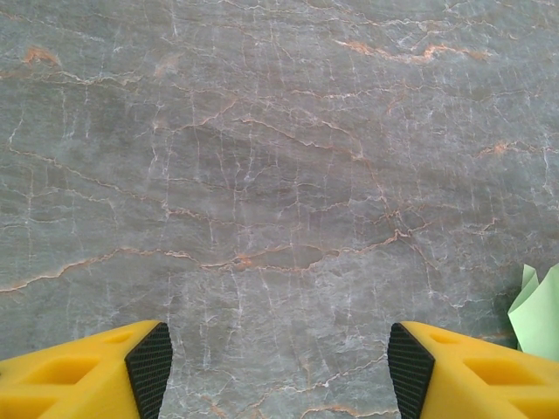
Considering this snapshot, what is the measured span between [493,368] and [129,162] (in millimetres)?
210

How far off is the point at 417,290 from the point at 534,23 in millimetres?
352

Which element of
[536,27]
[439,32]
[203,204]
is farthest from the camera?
[536,27]

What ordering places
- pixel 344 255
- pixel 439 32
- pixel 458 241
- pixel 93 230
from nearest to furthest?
pixel 93 230
pixel 344 255
pixel 458 241
pixel 439 32

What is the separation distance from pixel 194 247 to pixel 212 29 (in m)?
0.16

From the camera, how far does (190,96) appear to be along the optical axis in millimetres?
239

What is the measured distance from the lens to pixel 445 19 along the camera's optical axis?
13.42 inches

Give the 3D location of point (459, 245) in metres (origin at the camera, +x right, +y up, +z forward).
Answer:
(0.154, -0.030, 0.285)

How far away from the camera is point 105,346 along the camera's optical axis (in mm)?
75

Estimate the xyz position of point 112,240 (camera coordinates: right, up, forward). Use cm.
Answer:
(-9.7, -1.8, 20.4)

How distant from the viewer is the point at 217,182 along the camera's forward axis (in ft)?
0.76

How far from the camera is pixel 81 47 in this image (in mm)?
222

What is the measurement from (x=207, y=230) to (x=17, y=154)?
0.12 meters

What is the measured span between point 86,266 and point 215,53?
171 mm

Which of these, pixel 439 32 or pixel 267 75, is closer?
pixel 267 75

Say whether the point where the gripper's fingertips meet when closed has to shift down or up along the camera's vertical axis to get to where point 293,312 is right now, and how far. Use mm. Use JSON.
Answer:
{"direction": "down", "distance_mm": 33}

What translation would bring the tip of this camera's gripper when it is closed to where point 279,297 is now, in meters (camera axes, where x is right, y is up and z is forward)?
(0.002, -0.023, 0.135)

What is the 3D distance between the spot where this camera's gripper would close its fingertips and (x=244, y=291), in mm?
131

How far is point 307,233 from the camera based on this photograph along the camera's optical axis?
24.4 cm

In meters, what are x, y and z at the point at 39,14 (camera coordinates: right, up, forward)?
(-0.151, 0.126, 0.219)

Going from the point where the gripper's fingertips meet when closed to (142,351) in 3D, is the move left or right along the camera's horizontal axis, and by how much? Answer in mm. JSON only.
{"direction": "left", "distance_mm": 31}

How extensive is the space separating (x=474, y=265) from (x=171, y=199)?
0.25 m

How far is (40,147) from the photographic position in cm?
20.2

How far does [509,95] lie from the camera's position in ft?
1.14

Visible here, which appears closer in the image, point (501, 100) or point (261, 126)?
point (261, 126)

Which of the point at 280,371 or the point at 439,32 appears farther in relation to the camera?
the point at 439,32

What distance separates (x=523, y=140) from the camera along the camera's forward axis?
1.111 ft
